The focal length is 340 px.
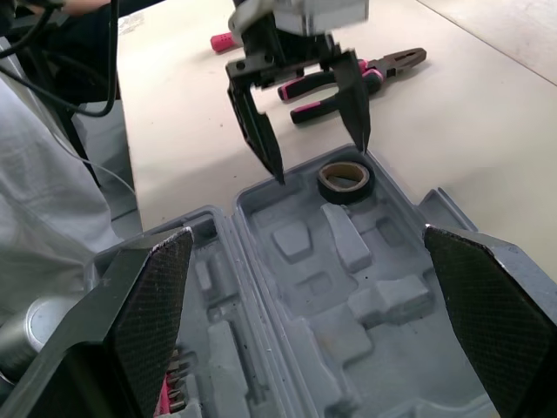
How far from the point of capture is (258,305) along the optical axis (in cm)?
22.3

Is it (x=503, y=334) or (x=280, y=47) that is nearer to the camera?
(x=503, y=334)

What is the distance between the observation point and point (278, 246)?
256 millimetres

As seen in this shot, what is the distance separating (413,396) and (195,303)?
0.152 meters

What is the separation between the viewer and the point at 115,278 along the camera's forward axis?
0.218 ft

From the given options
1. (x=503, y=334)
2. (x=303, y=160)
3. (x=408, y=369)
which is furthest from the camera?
(x=303, y=160)

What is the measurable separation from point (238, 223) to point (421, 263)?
134 mm

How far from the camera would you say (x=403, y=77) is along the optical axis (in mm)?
342

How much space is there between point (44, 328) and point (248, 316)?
10.25 inches

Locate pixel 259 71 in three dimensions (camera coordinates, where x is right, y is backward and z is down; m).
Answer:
(-0.013, -0.221, -0.090)

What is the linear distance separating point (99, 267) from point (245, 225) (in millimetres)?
125

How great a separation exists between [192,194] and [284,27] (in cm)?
17.6

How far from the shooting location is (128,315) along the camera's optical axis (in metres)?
0.061

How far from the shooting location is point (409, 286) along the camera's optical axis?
0.211 m

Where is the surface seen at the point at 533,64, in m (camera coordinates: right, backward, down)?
(0.241, -0.316, -0.137)

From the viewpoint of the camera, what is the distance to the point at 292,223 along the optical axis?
0.872 ft

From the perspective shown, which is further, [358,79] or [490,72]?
[490,72]

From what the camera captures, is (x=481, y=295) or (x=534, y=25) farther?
(x=534, y=25)

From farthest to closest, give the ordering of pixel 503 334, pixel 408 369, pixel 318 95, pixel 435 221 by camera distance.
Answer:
pixel 318 95 > pixel 435 221 > pixel 408 369 > pixel 503 334

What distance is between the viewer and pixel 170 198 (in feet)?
1.041

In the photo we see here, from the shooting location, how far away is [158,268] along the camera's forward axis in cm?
7.6

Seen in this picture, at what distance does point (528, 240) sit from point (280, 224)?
0.172 meters

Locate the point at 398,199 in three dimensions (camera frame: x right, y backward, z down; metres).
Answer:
(0.088, -0.249, -0.007)
